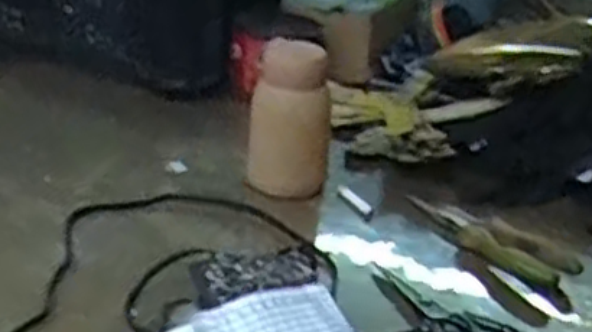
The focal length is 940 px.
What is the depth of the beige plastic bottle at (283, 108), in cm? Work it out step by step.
Edges: (295, 40), (285, 199)
Physical span across the line of sight: about 14.9 cm
Span in the image = sqrt((295 - 285)^2 + (199 - 40)^2) = 159 px
Depth = focal length * physical span / span in the image = 940 * 14.9 / 159 = 88.1 cm
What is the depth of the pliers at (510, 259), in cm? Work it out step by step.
Edges: (407, 196), (561, 281)
Physical span across the line of sight: about 15.2 cm
Span in the image = sqrt((561 - 407)^2 + (281 - 196)^2) = 176 px
Depth = focal length * physical span / span in the image = 940 * 15.2 / 176 = 81.2 cm
